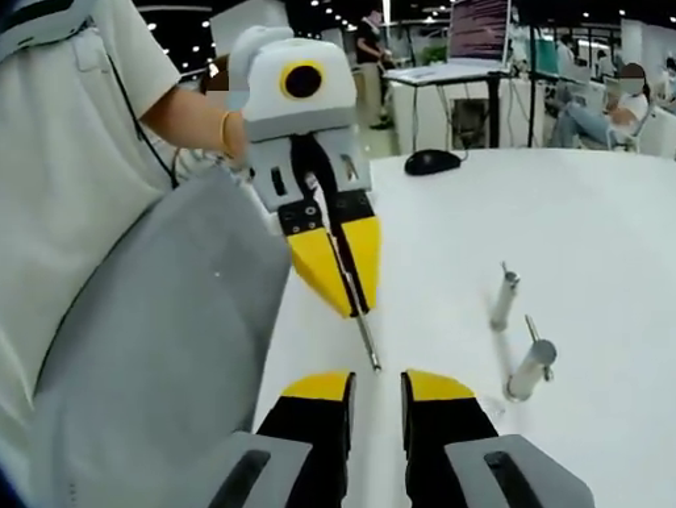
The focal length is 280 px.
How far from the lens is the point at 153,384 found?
0.621 feet

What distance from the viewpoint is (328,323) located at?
0.273 metres

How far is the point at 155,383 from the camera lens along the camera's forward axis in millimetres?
192

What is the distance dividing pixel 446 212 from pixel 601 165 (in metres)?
0.463

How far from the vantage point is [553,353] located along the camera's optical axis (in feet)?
0.412

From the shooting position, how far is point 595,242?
251mm

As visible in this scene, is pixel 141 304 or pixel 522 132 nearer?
pixel 141 304

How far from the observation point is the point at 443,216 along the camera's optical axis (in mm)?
367

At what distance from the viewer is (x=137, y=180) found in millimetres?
219

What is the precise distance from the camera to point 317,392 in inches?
3.58

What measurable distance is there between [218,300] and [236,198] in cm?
13.4

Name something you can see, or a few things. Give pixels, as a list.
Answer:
- cotter pin (362, 317)

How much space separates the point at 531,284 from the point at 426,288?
0.117m

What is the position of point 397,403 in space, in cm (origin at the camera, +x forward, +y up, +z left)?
(19.4, -11.8, -4.4)

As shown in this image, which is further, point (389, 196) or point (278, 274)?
point (389, 196)

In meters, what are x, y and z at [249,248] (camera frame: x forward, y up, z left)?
(0.335, 0.007, 0.111)

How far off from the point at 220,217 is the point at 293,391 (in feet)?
0.875
